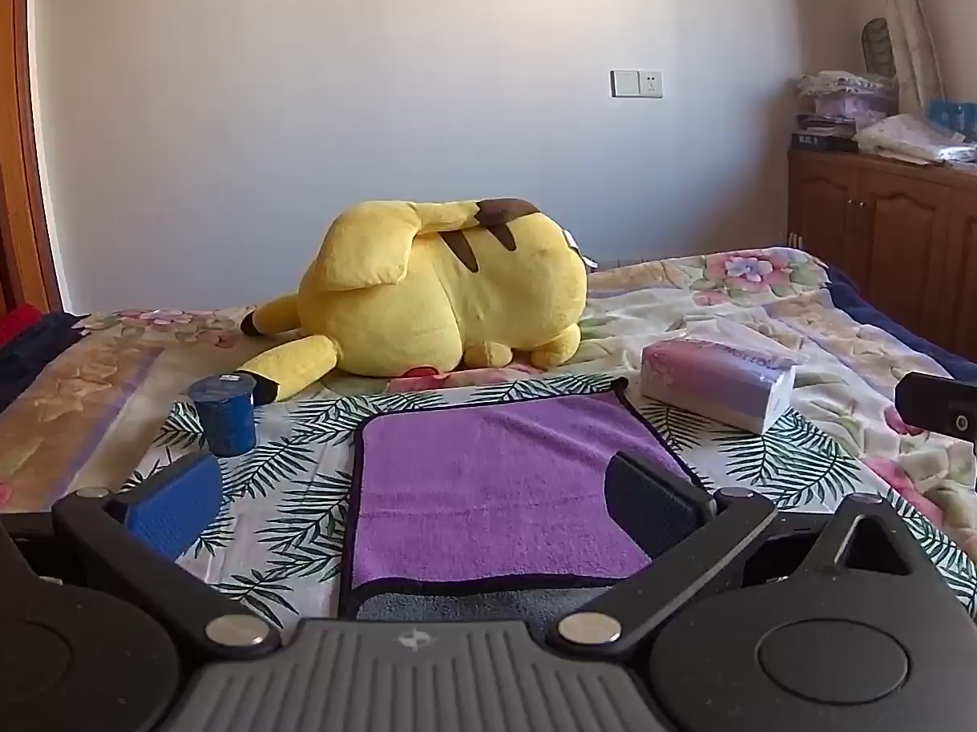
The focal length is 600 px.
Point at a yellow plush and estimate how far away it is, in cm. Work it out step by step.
Location: (405, 287)
Edge pixels: (400, 201), (420, 366)
Apparent size = sqrt((420 - 400)**2 + (366 - 201)**2) = 166 px
Real size ~ 21.1 cm
Distance from the camera = focal length * real size / apparent size = 600 * 21.1 / 166 = 76.3 cm
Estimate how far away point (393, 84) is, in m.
1.631
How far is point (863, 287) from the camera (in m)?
1.384
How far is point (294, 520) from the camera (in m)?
0.448
